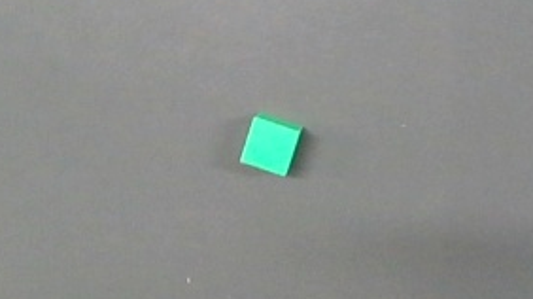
**Question:** camera to the green cube at pixel (271,144) distance pls
**Answer:** 21.2 inches

**Question:** the green cube at pixel (271,144), width
**Answer:** 1.4 inches

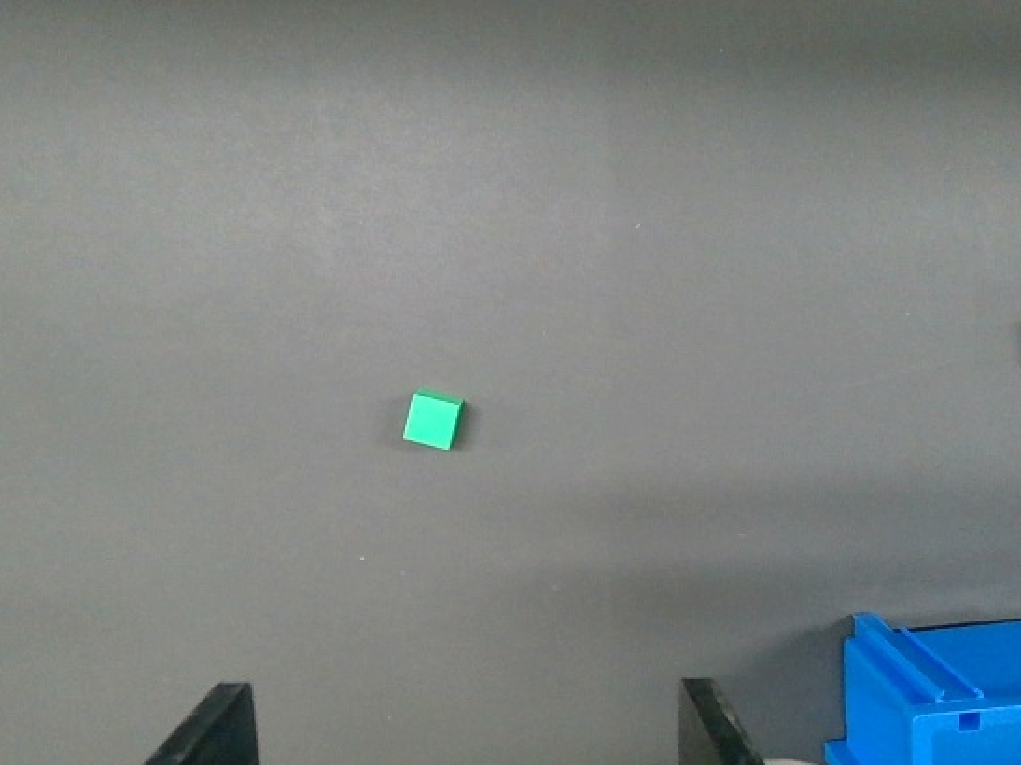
**Question:** camera to the green cube at pixel (432,420) distance pls
**Answer:** 21.2 inches

